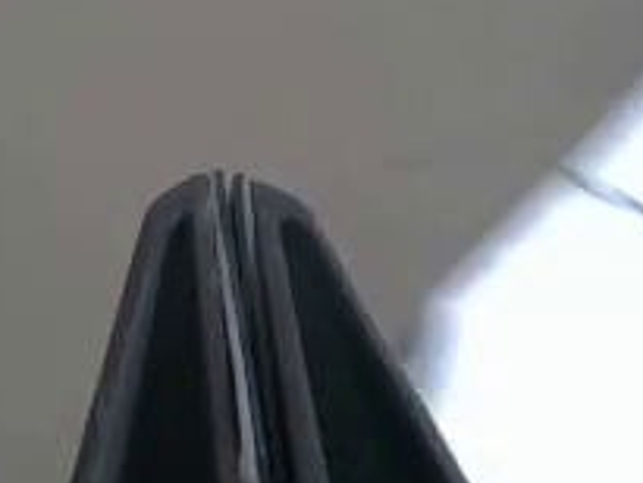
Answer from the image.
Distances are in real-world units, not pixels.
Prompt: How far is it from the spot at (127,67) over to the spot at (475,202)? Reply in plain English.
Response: That's roughly 13.0 cm.

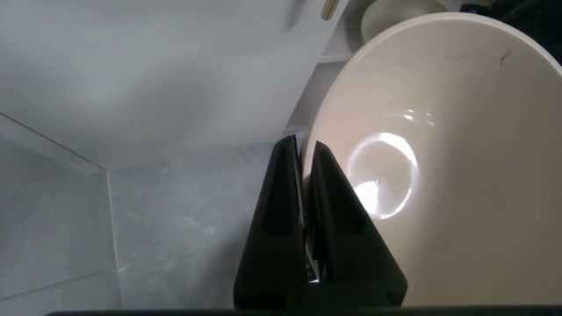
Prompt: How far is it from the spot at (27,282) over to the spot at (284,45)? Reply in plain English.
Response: That's roughly 45.9 cm.

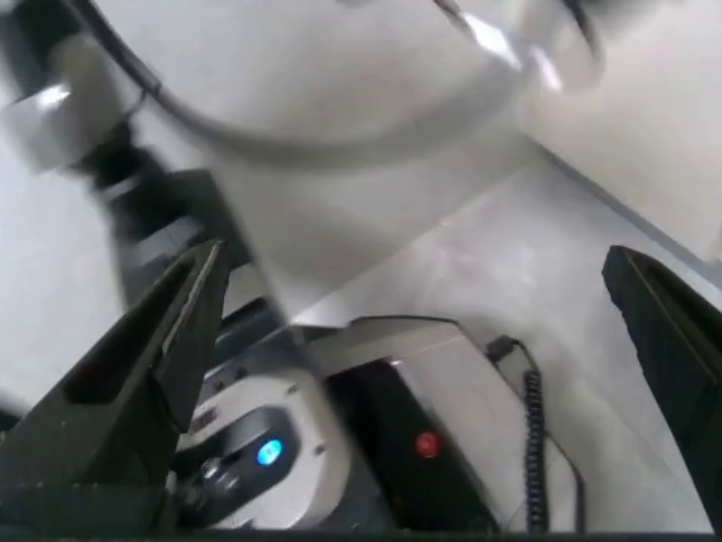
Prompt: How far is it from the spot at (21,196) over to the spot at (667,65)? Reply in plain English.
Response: That's roughly 81.6 cm.

